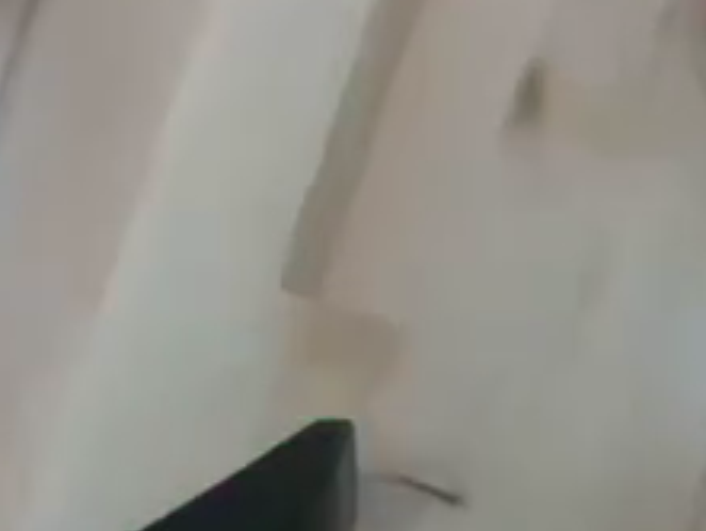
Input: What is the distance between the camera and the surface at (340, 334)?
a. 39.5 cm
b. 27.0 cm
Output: b
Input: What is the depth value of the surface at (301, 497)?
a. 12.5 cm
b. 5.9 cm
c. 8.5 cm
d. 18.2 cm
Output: c
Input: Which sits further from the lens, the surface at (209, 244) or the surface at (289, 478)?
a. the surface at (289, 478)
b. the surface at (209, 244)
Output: b
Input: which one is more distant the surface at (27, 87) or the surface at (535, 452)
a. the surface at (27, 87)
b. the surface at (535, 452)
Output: a
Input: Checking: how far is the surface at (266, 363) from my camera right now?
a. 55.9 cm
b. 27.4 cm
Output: b
